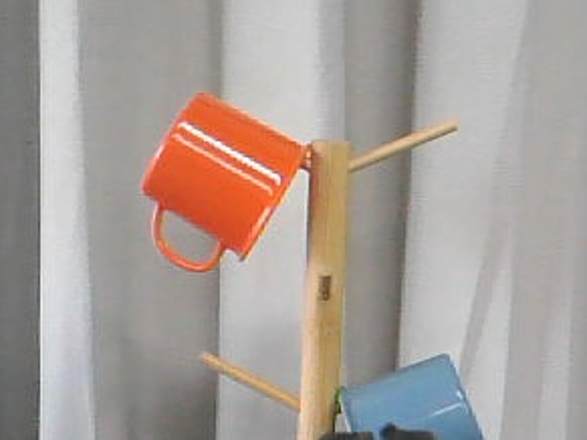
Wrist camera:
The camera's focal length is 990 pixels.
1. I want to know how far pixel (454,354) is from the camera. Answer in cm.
around 69 centimeters
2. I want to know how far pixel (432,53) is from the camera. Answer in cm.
around 66 centimeters
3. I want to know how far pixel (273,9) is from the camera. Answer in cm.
around 66 centimeters
